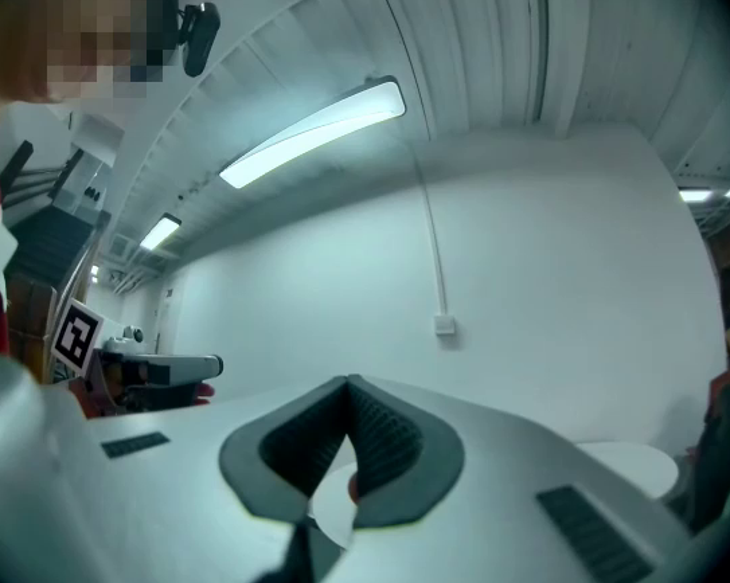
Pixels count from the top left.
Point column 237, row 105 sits 843 mm from the camera.
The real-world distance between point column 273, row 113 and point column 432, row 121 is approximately 1087 mm.
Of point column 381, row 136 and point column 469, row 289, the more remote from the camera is point column 381, row 136.
